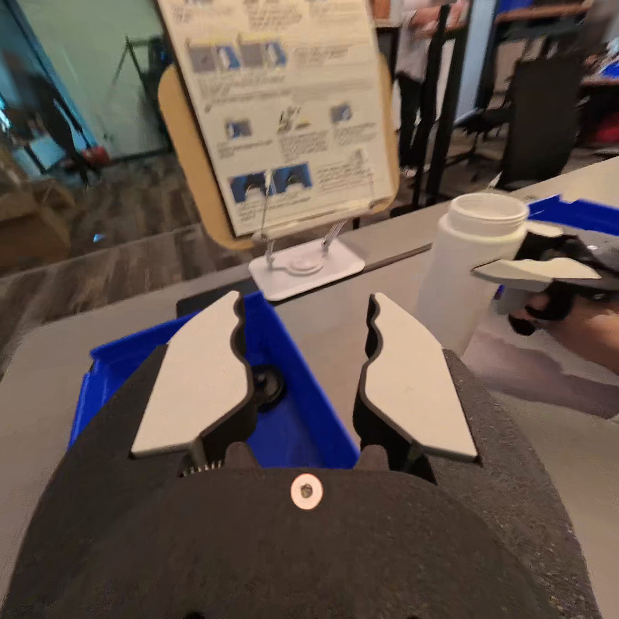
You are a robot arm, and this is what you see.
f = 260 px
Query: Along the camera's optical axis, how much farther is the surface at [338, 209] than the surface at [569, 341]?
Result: 15.3 cm
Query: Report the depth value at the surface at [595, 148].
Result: 309.4 cm
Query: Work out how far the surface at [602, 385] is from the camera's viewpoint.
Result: 32.2 cm
